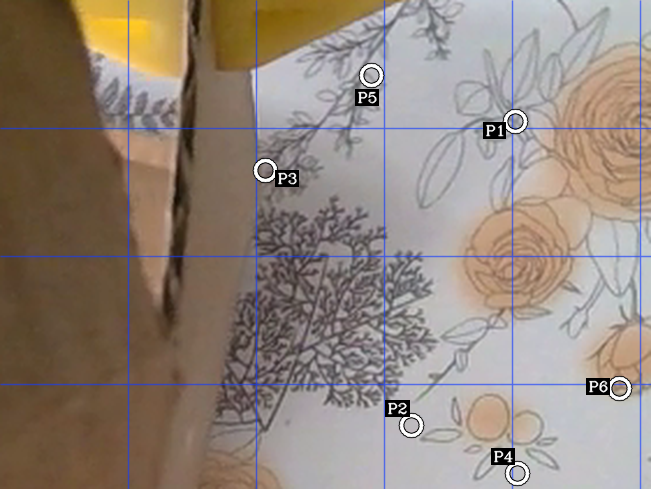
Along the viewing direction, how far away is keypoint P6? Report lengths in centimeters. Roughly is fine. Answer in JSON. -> {"answer_cm": 24}
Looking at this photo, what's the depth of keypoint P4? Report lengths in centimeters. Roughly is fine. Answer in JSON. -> {"answer_cm": 25}
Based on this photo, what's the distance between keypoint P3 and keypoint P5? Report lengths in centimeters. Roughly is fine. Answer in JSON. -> {"answer_cm": 4}
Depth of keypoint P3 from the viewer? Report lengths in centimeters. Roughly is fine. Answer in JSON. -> {"answer_cm": 24}
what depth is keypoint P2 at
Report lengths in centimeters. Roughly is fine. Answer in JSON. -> {"answer_cm": 24}
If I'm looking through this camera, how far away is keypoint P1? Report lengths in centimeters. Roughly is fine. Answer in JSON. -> {"answer_cm": 24}
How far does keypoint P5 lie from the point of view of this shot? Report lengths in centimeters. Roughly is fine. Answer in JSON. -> {"answer_cm": 24}
